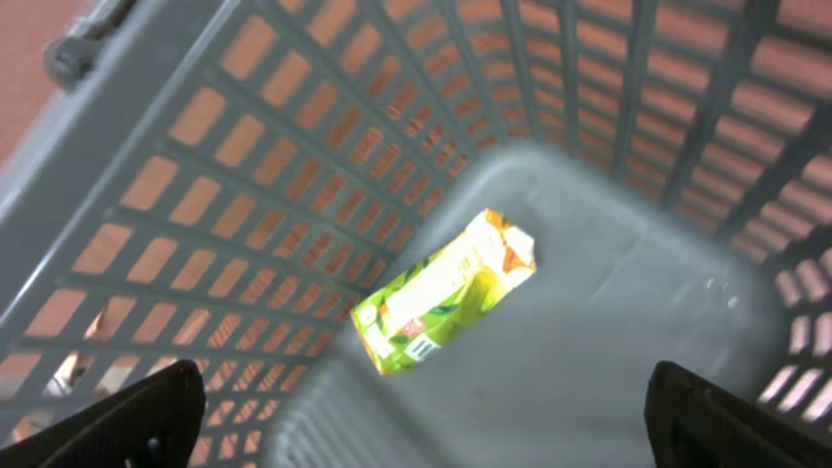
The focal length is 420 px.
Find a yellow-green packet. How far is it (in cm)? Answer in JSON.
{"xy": [440, 297], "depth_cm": 28.6}
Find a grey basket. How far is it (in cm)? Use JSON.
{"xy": [235, 181], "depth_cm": 21.1}
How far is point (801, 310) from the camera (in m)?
0.22
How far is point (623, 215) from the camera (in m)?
0.30
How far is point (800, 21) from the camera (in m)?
0.12
